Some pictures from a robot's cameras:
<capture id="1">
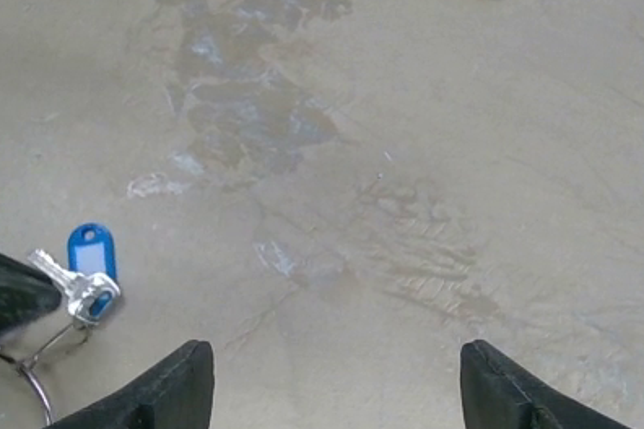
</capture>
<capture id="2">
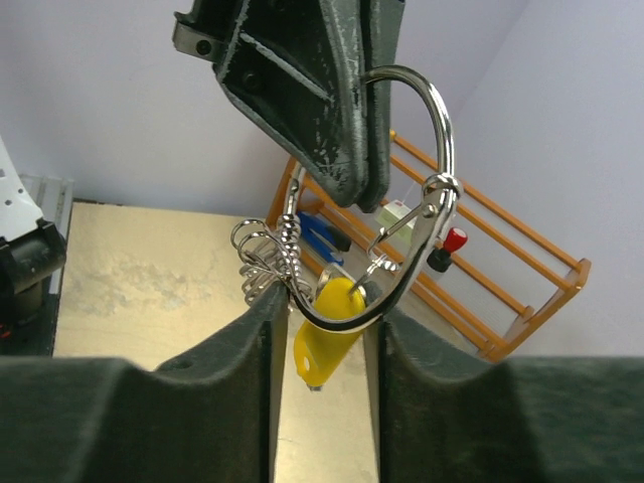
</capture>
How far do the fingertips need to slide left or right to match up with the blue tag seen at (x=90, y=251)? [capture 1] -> The left/right displacement of the blue tag seen at (x=90, y=251) relative to the tool tip is 126 millimeters left.
